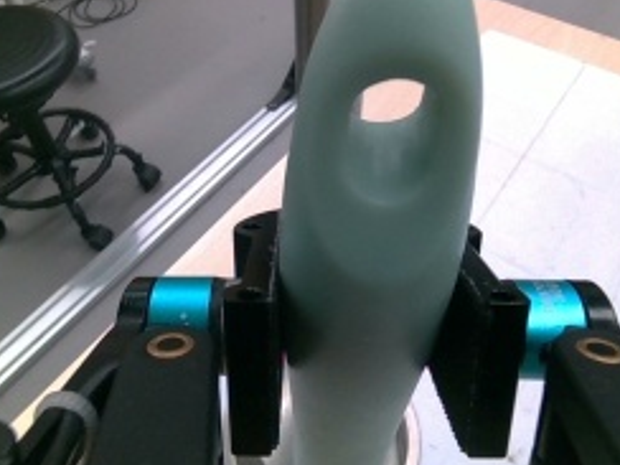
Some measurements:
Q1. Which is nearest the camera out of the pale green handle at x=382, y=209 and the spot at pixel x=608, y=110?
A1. The pale green handle at x=382, y=209 is nearer the lens.

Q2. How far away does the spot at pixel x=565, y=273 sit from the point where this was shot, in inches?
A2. Somewhere near 19.8 inches.

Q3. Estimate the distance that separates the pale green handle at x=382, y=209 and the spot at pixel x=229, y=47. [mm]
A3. Around 1787 millimetres, point to point.

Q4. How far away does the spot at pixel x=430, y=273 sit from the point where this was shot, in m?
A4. Roughly 0.084 metres from the viewpoint.

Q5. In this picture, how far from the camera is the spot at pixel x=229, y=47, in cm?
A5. The camera is 174.4 centimetres from the spot at pixel x=229, y=47.

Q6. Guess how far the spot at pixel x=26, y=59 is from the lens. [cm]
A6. The spot at pixel x=26, y=59 sits about 100.9 centimetres away.

